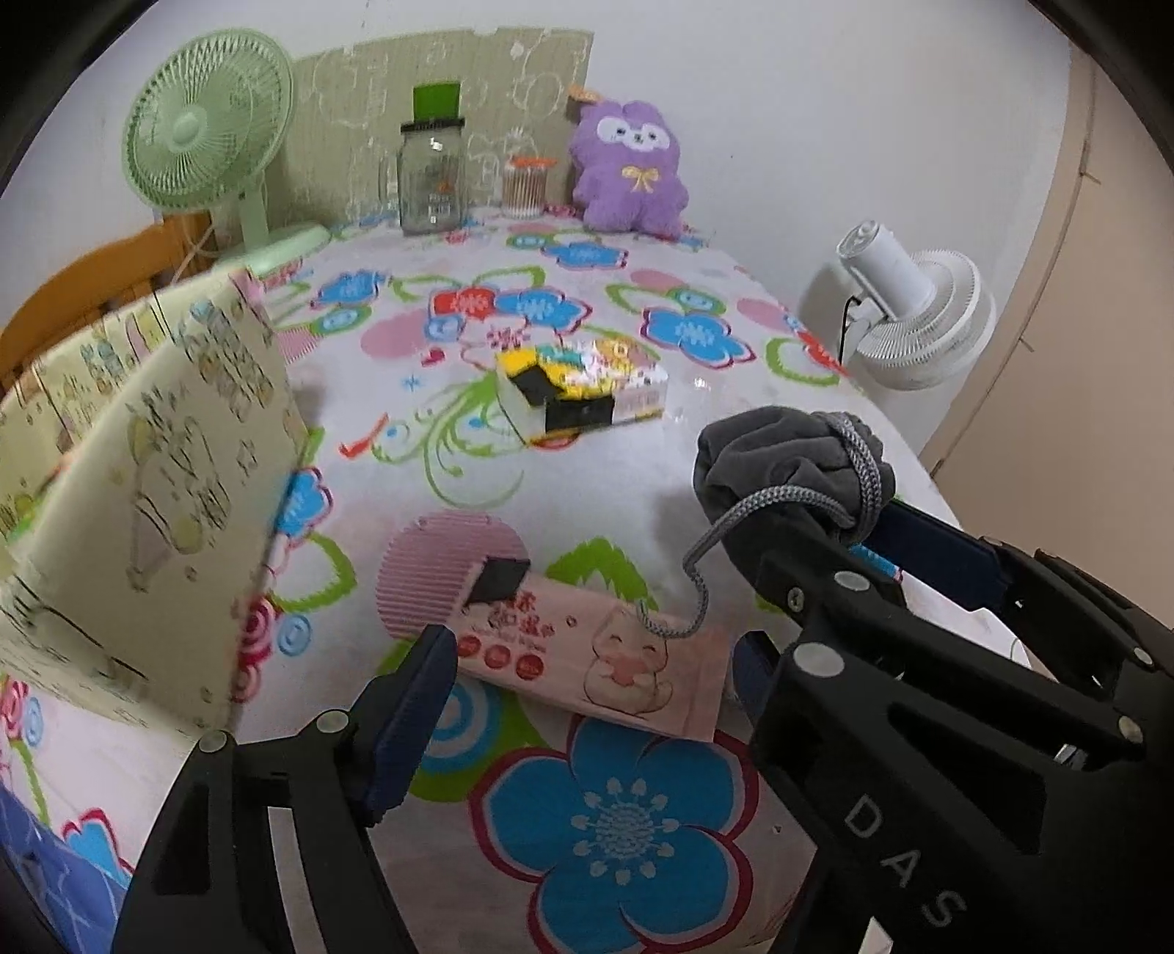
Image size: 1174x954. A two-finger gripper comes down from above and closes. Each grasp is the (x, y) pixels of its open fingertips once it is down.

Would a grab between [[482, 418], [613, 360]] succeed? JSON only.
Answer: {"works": true}

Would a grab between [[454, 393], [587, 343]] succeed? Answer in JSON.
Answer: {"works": false, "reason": "slips"}

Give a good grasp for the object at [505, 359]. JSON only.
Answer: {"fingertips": [[494, 424], [674, 410]]}

